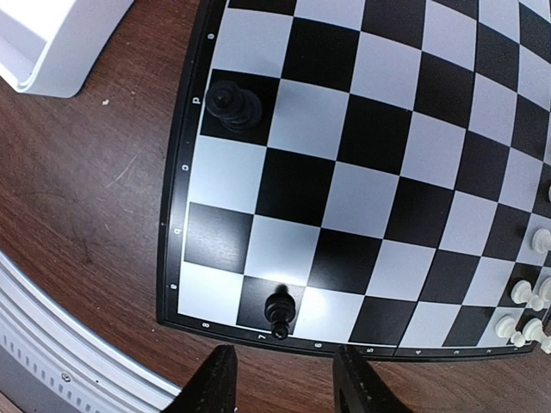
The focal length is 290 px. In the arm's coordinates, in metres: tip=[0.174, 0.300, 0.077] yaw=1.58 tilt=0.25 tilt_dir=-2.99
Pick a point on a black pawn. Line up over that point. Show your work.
Black pawn: pixel (280, 311)
Going straight down, the gripper lands at: (287, 296)
Offset right in the picture ≈ -0.003 m
Offset up in the picture ≈ -0.006 m
Picture right, in the arm's axes = (cos(yaw), sin(yaw)) = (cos(1.58), sin(1.58)) = (-0.009, 1.000)
Picture up, in the arm's axes = (-sin(yaw), cos(yaw)) = (-1.000, -0.009)
Move = offset right × picture right + offset up × picture up = -0.003 × (-0.009, 1.000) + (-0.006) × (-1.000, -0.009) = (0.006, -0.003) m
Target = tip + move = (0.174, 0.300) + (0.006, -0.003) = (0.180, 0.297) m
Distance to move = √(0.006² + (-0.003)²) = 0.007 m
Already lined up (within 0.02 m)? 0.007 < 0.02, so yes
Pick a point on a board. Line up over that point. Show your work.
Board: pixel (383, 193)
Going straight down, the gripper lands at: (287, 296)
Offset right in the picture ≈ 0.045 m
Offset up in the picture ≈ 0.052 m
Picture right, in the arm's axes = (cos(yaw), sin(yaw)) = (cos(1.58), sin(1.58)) = (-0.009, 1.000)
Picture up, in the arm's axes = (-sin(yaw), cos(yaw)) = (-1.000, -0.009)
Move = offset right × picture right + offset up × picture up = 0.045 × (-0.009, 1.000) + 0.052 × (-1.000, -0.009) = (-0.052, 0.045) m
Target = tip + move = (0.174, 0.300) + (-0.052, 0.045) = (0.122, 0.345) m
Distance to move = √((-0.052)² + 0.045²) = 0.069 m
Already lined up (within 0.02 m)? 0.069 ≥ 0.02, so no
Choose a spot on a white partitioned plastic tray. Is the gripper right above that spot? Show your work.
White partitioned plastic tray: pixel (52, 39)
Going straight down, the gripper lands at: (287, 296)
Offset right in the picture ≈ -0.108 m
Offset up in the picture ≈ 0.133 m
Picture right, in the arm's axes = (cos(yaw), sin(yaw)) = (cos(1.58), sin(1.58)) = (-0.009, 1.000)
Picture up, in the arm's axes = (-sin(yaw), cos(yaw)) = (-1.000, -0.009)
Move = offset right × picture right + offset up × picture up = -0.108 × (-0.009, 1.000) + 0.133 × (-1.000, -0.009) = (-0.132, -0.109) m
Target = tip + move = (0.174, 0.300) + (-0.132, -0.109) = (0.042, 0.191) m
Distance to move = √((-0.132)² + (-0.109)²) = 0.171 m
Lined up (within 0.02 m)? 0.171 ≥ 0.02, so no
